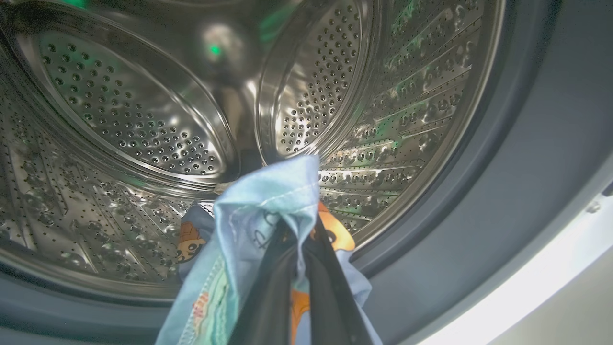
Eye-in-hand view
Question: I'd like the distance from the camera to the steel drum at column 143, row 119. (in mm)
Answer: 348 millimeters.

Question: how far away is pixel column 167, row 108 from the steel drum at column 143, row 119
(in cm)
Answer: 4.2 centimeters.

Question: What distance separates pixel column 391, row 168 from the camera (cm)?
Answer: 35.6 centimeters.

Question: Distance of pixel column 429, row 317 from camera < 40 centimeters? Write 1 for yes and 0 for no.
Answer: 1

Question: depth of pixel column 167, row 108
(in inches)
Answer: 13.6 inches.

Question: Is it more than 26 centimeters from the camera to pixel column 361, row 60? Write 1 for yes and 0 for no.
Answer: 1

